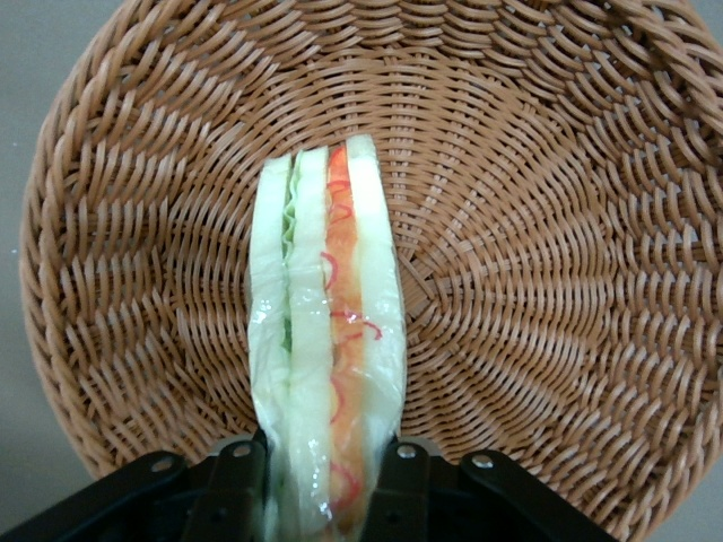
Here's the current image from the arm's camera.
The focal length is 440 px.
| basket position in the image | <542, 225> |
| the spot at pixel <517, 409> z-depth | 0.222 meters. |
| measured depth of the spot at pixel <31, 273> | 0.171 meters. |
